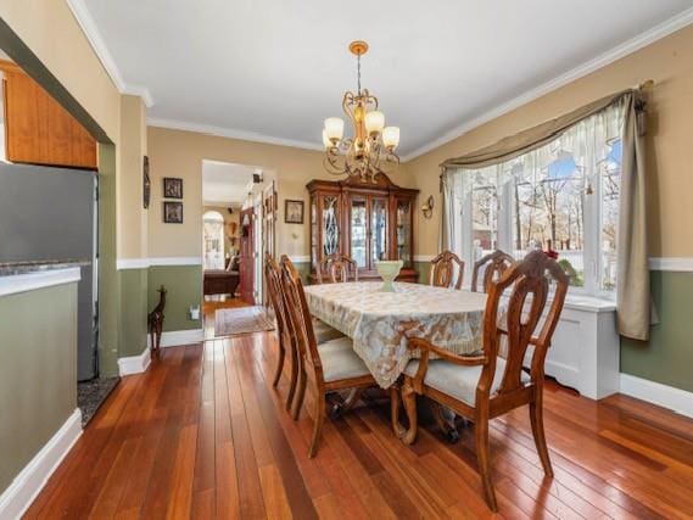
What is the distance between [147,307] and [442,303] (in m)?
3.09

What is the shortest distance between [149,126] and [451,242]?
367 centimetres

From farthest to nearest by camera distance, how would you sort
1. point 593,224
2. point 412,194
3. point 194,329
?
point 412,194
point 194,329
point 593,224

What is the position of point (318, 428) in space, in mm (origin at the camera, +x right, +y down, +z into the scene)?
(-135, 842, 1648)

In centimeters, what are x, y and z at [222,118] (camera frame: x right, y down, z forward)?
(-134, -154, 363)

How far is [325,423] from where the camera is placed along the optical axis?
198cm

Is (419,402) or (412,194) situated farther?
(412,194)

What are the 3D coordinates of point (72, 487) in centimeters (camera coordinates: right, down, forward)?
(-119, 99, 148)

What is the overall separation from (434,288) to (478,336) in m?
0.96

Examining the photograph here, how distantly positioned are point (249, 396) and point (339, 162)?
3.41 meters

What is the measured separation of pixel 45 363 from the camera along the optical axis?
5.21 ft

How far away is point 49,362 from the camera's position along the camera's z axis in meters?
1.62

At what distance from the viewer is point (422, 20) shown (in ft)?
6.75

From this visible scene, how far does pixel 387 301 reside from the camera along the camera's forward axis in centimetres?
195

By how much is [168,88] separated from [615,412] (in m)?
4.26

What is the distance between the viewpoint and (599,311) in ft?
7.26

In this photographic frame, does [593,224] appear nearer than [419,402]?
No

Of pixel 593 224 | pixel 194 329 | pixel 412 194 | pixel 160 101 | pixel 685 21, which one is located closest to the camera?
pixel 685 21

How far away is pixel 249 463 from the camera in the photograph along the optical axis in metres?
1.61

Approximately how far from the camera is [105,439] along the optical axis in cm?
187

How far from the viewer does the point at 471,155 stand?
11.6 ft

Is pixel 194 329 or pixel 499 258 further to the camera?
pixel 194 329

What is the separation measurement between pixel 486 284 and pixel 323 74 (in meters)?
2.17
